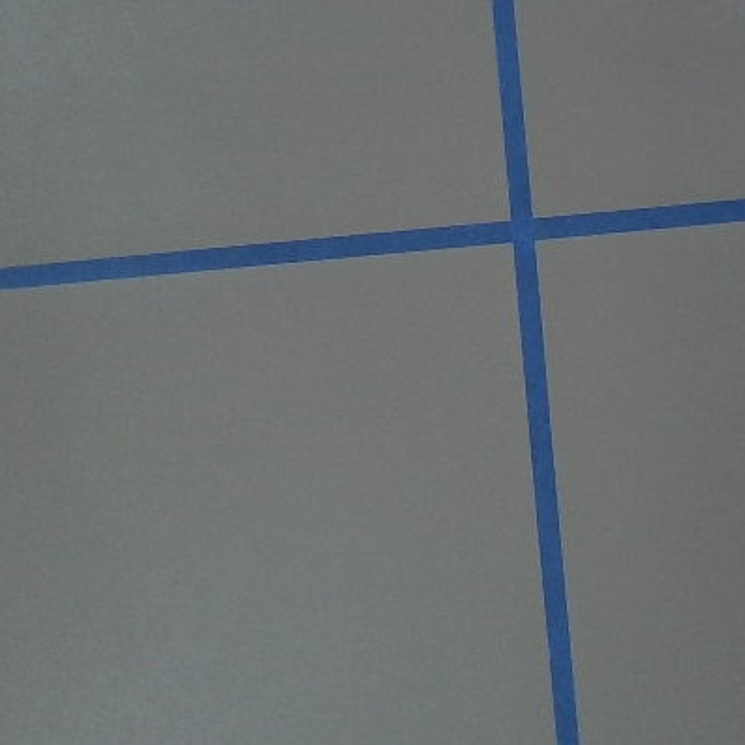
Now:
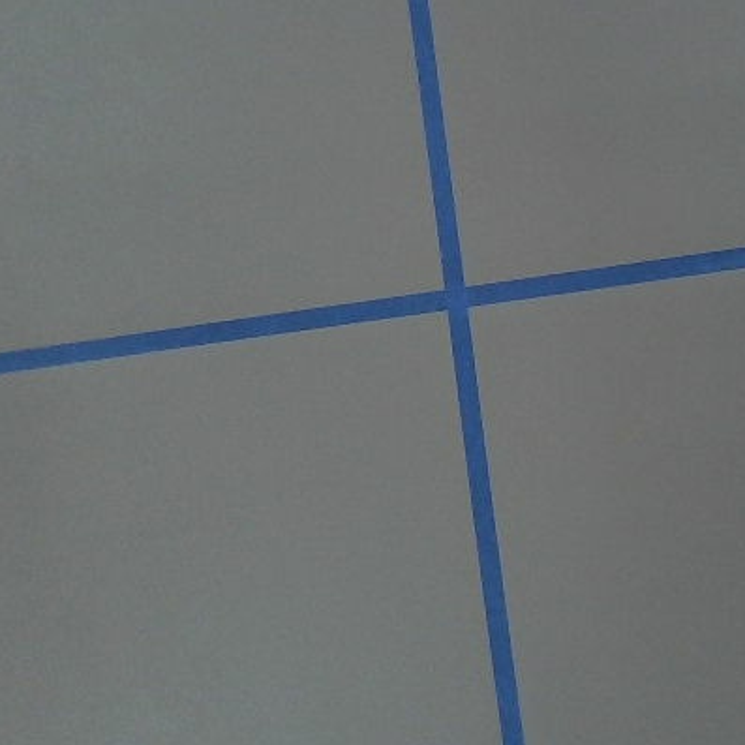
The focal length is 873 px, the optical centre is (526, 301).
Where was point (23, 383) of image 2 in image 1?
[59, 298]
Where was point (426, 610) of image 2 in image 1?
[476, 556]
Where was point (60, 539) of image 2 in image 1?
[95, 463]
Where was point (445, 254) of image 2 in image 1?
[512, 182]
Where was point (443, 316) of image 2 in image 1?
[508, 247]
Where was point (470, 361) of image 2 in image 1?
[533, 297]
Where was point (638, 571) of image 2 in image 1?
[701, 527]
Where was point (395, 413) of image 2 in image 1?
[451, 349]
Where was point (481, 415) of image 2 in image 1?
[543, 355]
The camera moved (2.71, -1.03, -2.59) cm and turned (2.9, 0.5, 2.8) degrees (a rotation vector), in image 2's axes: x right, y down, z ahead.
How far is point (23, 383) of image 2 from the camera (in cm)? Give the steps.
Match in image 1: (59, 298)
Lens distortion: small
With the camera's turn undone = (59, 298) rotated by (-2.9, -0.5, -2.8) degrees = (50, 365)
Disparity in x = 50 − 23 = 27 px
Pixels from centre = 50 − 526 = -476 px
Depth = (focal length × move right − pixels from centre × move ahead) ÷ disparity = (873 × 2.71 − (-476) × (-2.59)) ÷ 27 = (2365.83 − 1232.84) ÷ 27 = 1132.99 ÷ 27 = 42.0 cm
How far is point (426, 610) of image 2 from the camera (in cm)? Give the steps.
Match in image 1: (476, 556)
Lens distortion: small
With the camera's turn undone = (476, 556) rotated by (-2.9, -0.5, -2.8) degrees = (481, 607)
Disparity in x = 481 − 426 = 55 px
Pixels from centre = 481 − 526 = -45 px
Depth = (focal length × move right − pixels from centre × move ahead) ÷ disparity = (873 × 2.71 − (-45) × (-2.59)) ÷ 55 = (2365.83 − 116.55) ÷ 55 = 2249.28 ÷ 55 = 40.9 cm
